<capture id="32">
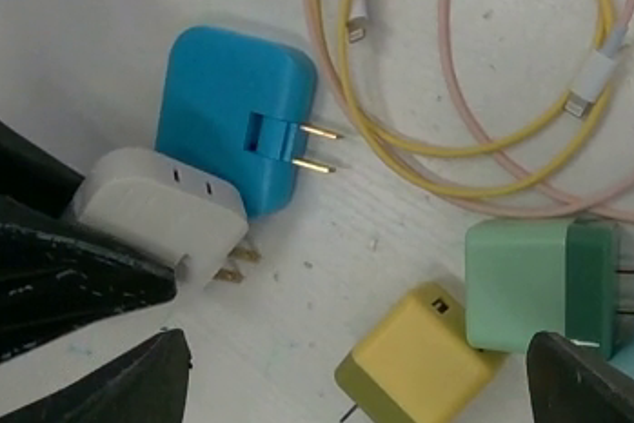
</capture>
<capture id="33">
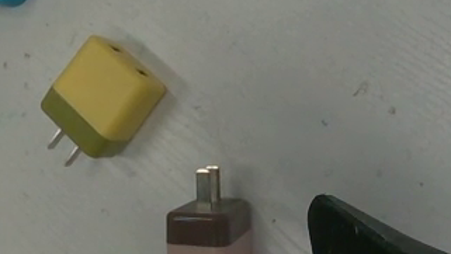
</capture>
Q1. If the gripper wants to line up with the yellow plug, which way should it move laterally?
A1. Left.

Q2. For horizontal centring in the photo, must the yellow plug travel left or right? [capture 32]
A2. Left.

